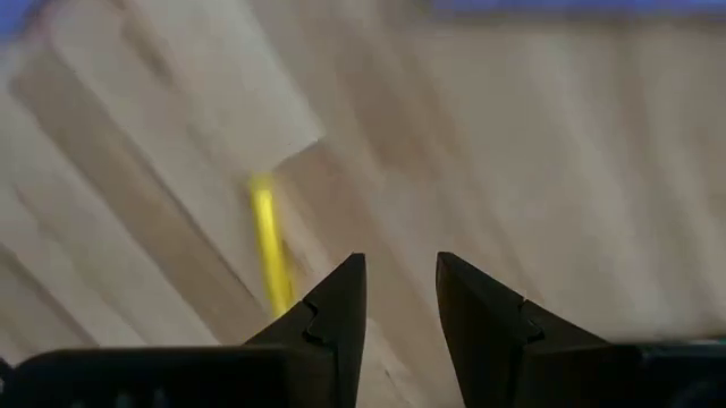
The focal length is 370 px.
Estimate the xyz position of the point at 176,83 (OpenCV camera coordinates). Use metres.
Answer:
(-0.091, -0.057, 0.172)

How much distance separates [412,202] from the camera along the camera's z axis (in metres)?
0.181

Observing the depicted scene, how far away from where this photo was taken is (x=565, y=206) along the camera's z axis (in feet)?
0.558

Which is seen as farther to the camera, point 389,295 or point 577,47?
point 389,295

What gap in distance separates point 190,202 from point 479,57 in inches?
6.38

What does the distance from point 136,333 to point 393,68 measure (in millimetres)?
246

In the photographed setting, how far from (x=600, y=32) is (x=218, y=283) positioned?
0.229 m

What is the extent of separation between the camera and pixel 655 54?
0.139 meters

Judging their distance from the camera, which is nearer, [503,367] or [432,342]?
[503,367]

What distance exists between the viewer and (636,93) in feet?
0.478

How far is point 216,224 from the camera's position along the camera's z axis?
0.203 m

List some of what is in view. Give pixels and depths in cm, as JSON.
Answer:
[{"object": "yellow marker", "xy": [269, 255], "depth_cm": 19.1}]

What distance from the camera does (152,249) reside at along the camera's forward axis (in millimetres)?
218

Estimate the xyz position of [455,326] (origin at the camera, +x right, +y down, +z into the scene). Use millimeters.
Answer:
(20, 29, 87)

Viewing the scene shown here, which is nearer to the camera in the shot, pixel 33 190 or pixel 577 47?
pixel 577 47

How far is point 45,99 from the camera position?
185mm

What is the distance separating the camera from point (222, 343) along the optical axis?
0.245 meters

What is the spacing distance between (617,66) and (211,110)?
176 mm
